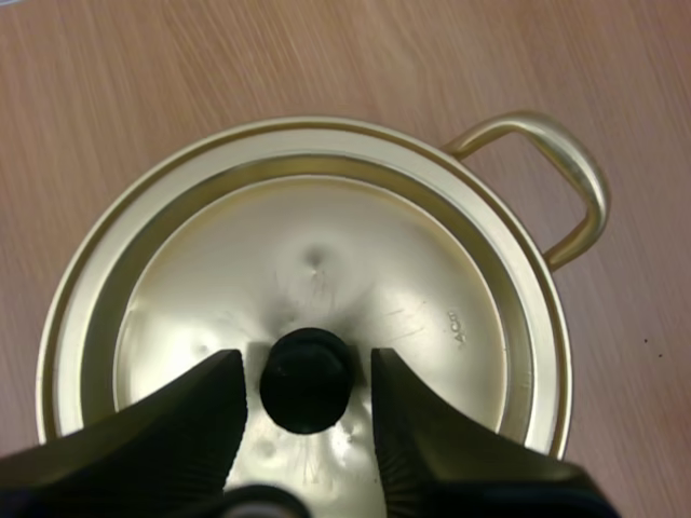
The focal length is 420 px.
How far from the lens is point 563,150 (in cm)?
21.7

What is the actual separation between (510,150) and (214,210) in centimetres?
15.2

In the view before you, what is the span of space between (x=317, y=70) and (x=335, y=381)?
163 millimetres

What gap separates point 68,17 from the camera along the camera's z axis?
211mm

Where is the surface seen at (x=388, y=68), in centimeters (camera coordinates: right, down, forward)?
(1.8, -9.8, 21.5)

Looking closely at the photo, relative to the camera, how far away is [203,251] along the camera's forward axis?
148 mm

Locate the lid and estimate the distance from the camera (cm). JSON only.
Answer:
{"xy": [356, 248], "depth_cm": 14.8}

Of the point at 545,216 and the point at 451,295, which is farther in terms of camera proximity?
the point at 545,216

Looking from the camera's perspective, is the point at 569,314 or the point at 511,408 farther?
the point at 569,314

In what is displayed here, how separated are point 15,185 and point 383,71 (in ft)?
0.63

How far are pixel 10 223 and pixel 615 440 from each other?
1.054ft

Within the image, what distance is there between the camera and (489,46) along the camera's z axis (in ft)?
0.72

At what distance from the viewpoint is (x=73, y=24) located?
211 millimetres

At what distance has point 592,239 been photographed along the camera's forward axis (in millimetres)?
216

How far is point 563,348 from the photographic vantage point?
13.9 centimetres

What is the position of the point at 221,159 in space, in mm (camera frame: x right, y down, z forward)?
(-45, -34, 143)

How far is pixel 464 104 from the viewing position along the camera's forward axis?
0.22m

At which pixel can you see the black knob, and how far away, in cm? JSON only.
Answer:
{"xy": [308, 380], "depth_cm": 11.7}
